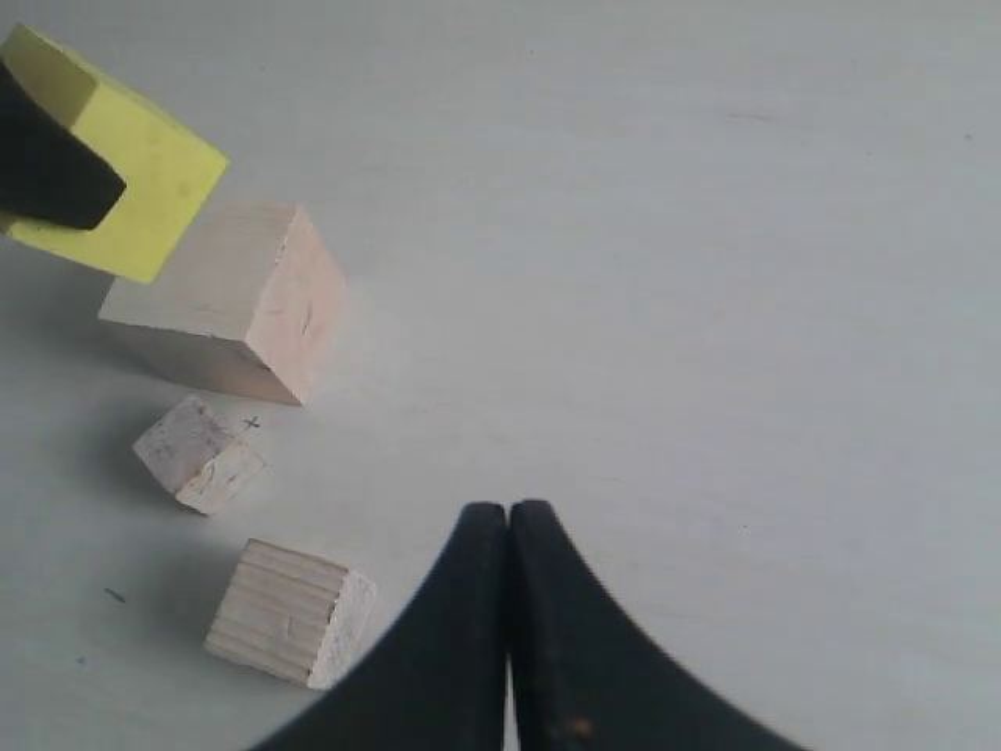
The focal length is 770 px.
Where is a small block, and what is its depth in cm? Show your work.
Pixel: (293, 614)
Opposite edges: (225, 592), (360, 638)
Apparent size = √((360 - 225)² + (638 - 592)²) = 143 px
Real size ≈ 6.6 cm
Depth = focal length · real size / apparent size = 770 · 6.6 / 143 = 35.5 cm
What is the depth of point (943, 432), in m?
0.380
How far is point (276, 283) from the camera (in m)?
0.376
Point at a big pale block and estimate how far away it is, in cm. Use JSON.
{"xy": [238, 313], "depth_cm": 36.2}
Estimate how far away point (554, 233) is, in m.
0.458
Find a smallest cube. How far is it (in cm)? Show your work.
Pixel: (199, 460)
Opposite edges: (159, 419), (233, 493)
Apparent size = √((233 - 159)² + (493 - 419)²) = 105 px
Real size ≈ 5.3 cm
Depth = focal length · real size / apparent size = 770 · 5.3 / 105 = 38.9 cm
